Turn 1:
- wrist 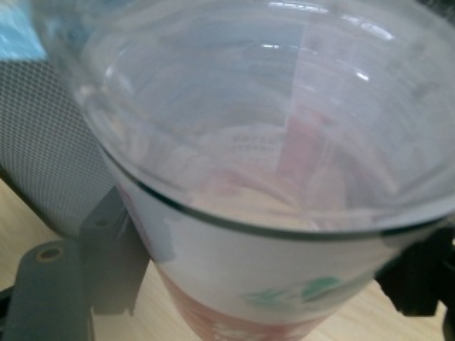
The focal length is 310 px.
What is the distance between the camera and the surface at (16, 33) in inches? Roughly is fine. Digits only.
5

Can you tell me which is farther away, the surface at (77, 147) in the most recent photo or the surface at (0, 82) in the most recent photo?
surface at (77, 147) in the most recent photo

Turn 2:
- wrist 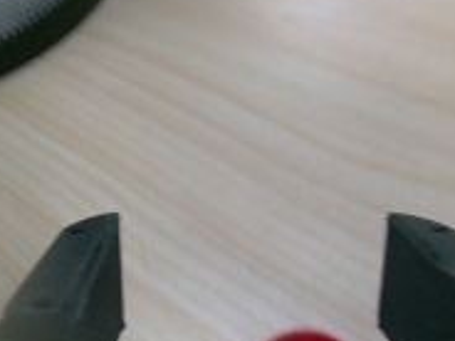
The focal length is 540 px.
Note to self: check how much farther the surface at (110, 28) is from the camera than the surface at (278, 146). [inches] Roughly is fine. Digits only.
2

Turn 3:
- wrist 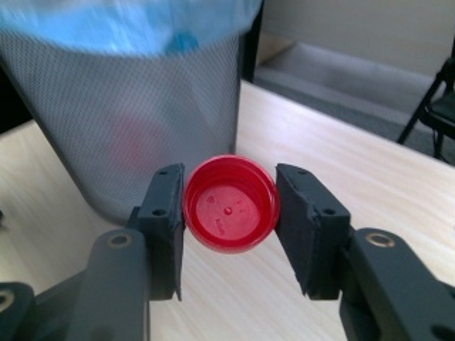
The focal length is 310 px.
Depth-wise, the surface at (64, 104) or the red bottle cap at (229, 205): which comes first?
red bottle cap at (229, 205)

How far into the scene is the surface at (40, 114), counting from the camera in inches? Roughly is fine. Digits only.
9

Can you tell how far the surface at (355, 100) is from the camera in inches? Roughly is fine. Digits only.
65

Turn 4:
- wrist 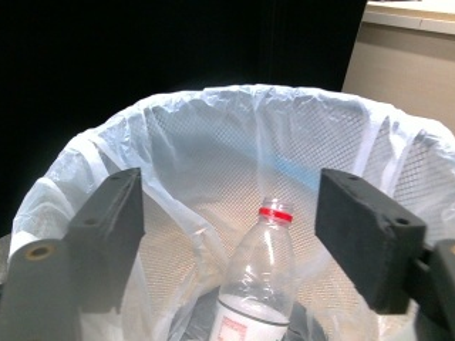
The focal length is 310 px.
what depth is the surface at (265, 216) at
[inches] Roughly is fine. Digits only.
12

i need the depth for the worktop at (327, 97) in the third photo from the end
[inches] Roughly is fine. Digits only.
8

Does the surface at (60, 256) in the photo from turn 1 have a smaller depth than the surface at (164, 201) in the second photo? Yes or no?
Yes

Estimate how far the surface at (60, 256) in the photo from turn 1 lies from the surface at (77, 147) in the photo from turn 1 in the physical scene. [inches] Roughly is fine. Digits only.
7

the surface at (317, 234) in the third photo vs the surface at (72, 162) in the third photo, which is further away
surface at (72, 162) in the third photo

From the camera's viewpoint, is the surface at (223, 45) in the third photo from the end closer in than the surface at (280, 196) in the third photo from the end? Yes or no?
No

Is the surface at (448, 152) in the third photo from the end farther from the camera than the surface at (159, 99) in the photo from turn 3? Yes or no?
No

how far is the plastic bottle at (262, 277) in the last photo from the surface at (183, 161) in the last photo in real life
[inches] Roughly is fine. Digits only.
5

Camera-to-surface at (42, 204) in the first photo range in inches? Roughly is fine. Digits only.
11

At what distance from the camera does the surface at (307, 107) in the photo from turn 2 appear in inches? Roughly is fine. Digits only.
8

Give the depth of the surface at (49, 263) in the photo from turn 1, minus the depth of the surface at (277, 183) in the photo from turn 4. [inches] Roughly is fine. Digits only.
-9

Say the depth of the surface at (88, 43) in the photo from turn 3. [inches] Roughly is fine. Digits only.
6

